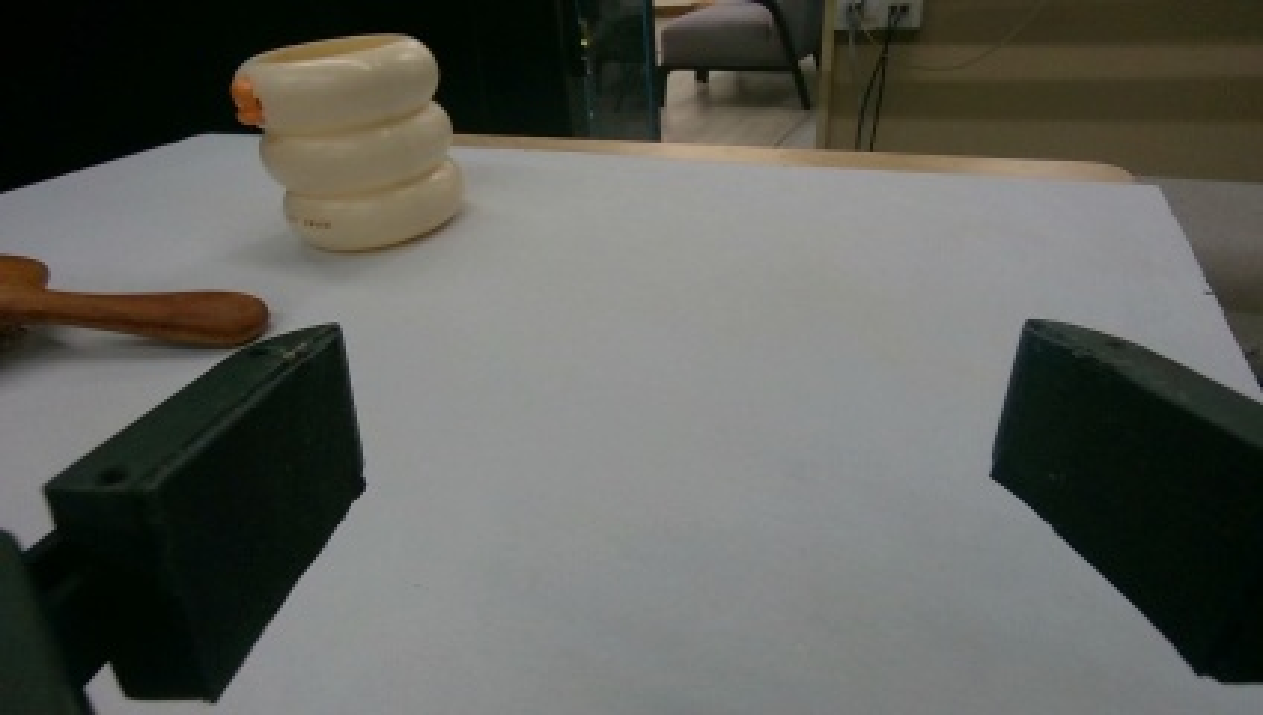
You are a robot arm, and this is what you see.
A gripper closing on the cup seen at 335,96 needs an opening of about 10.0 centimeters.
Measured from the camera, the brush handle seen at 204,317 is 27.9 centimeters away.
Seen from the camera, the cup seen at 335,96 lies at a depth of 31.3 centimeters.
